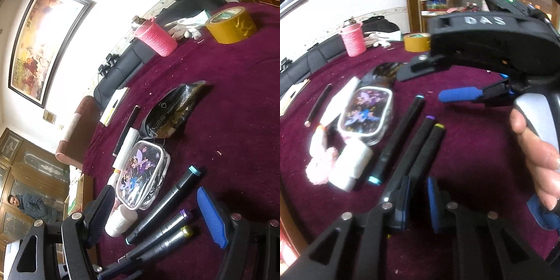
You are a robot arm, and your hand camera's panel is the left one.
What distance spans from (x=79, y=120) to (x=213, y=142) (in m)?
1.715

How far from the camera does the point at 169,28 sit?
37.8 cm

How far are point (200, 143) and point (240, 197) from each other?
0.283 ft

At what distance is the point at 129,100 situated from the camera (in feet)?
1.644

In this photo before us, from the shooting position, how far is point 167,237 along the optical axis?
0.432 feet

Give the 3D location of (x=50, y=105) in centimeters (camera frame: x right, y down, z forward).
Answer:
(-157.3, -61.2, 208.8)

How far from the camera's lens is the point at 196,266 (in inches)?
3.61

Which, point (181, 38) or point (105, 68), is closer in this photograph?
point (181, 38)

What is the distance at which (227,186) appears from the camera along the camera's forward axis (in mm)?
115

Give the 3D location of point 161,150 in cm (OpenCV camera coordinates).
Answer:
(2.8, 1.4, 18.6)

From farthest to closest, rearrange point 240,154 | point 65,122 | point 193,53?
point 65,122
point 193,53
point 240,154

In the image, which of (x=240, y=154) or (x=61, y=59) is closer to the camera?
(x=240, y=154)

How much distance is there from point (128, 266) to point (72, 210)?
0.307m

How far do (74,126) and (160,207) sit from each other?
1623 mm

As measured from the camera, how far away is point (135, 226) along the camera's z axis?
0.191 m

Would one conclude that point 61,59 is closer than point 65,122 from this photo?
Yes

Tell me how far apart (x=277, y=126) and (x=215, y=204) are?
10.3 cm

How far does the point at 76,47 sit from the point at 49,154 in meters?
2.587

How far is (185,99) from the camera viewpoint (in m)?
0.203

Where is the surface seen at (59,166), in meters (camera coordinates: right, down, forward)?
(-1.955, 0.600, 3.042)

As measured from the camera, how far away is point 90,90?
6.201 ft

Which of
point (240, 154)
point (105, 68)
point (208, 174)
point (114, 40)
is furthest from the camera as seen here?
point (105, 68)

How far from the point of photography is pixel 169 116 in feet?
0.674
